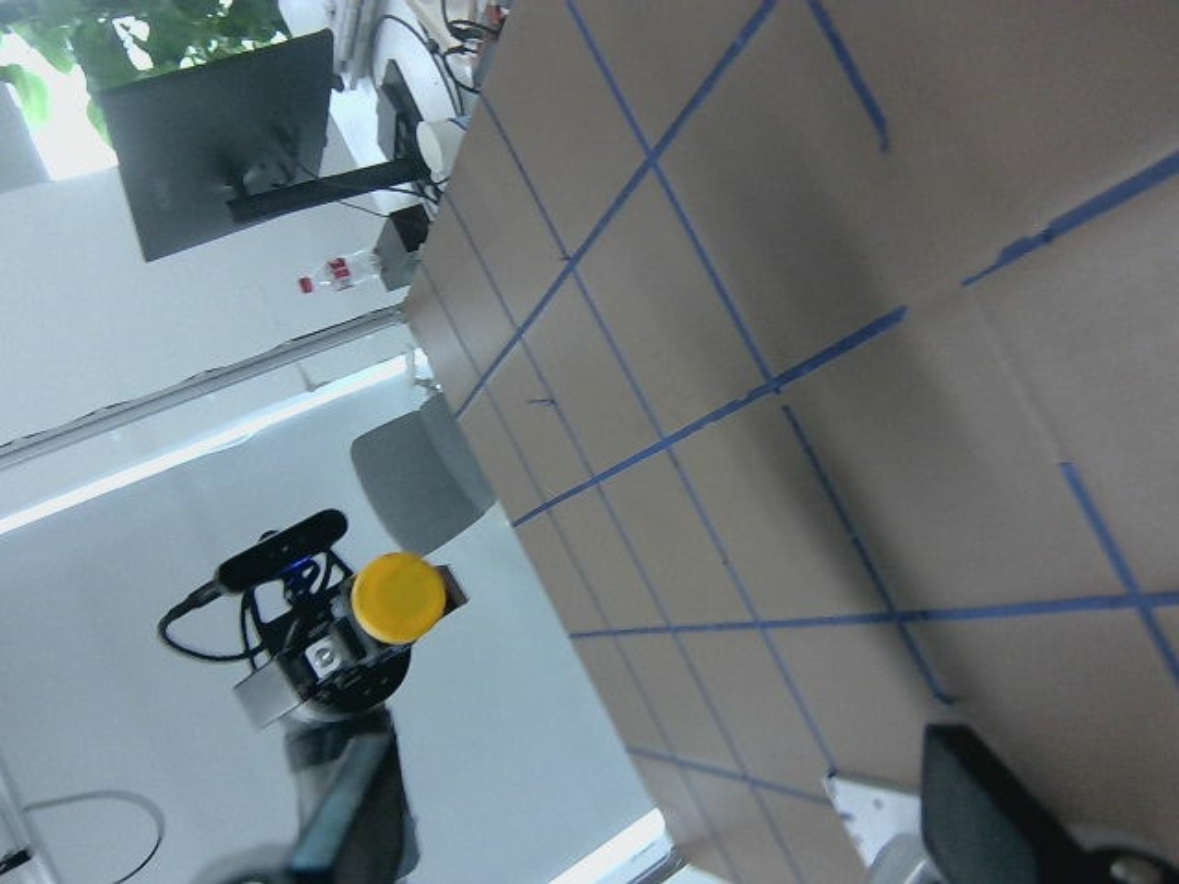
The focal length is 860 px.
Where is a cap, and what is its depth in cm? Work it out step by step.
Location: (398, 593)
Endpoints: (365, 630), (429, 566)
Apparent size = √((429 - 365)² + (630 - 566)²) = 91 px
Physical size ≈ 4.5 cm
Depth = focal length · physical size / apparent size = 860 · 4.5 / 91 = 42.5 cm
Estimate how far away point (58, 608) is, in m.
2.247
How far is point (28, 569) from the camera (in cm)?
224.4
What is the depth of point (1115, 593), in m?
0.570
